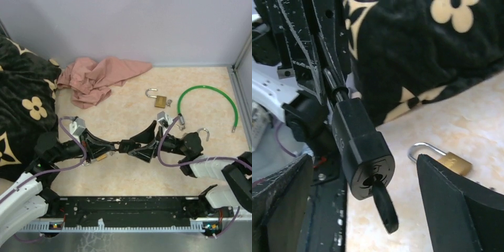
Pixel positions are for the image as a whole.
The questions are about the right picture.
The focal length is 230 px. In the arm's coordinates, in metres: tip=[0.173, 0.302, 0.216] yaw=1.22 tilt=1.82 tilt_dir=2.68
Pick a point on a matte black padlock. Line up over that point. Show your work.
Matte black padlock: at (363, 141)
Where the gripper would land: (367, 158)
Gap right in the picture: about 0.008 m
Gap up in the picture: about -0.014 m (as if seen from straight overhead; perspective puts the point's pixel above the landing spot)
Picture right, in the arm's axes = (cos(yaw), sin(yaw)) = (cos(1.22), sin(1.22)) = (0.344, 0.939)
Picture up, in the arm's axes = (-sin(yaw), cos(yaw)) = (-0.939, 0.344)
Move = gap right * picture right + gap up * picture up = 0.008 * (0.344, 0.939) + (-0.014) * (-0.939, 0.344) = (0.016, 0.003) m
Target = tip + move = (0.173, 0.302) + (0.016, 0.003) = (0.189, 0.305) m
Length of the move = sqrt(0.016^2 + 0.003^2) = 0.016 m
Already lined up (within 0.02 m)? 0.016 < 0.02, so yes
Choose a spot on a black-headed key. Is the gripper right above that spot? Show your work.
Black-headed key: at (385, 209)
Where the gripper would land: (367, 158)
Gap right in the picture: about 0.008 m
Gap up in the picture: about -0.036 m
Picture right, in the arm's axes = (cos(yaw), sin(yaw)) = (cos(1.22), sin(1.22)) = (0.344, 0.939)
Picture up, in the arm's axes = (-sin(yaw), cos(yaw)) = (-0.939, 0.344)
Move = gap right * picture right + gap up * picture up = 0.008 * (0.344, 0.939) + (-0.036) * (-0.939, 0.344) = (0.037, -0.005) m
Target = tip + move = (0.173, 0.302) + (0.037, -0.005) = (0.210, 0.297) m
Length of the move = sqrt(0.037^2 + (-0.005)^2) = 0.037 m
Lined up (within 0.02 m)? 0.037 >= 0.02, so no
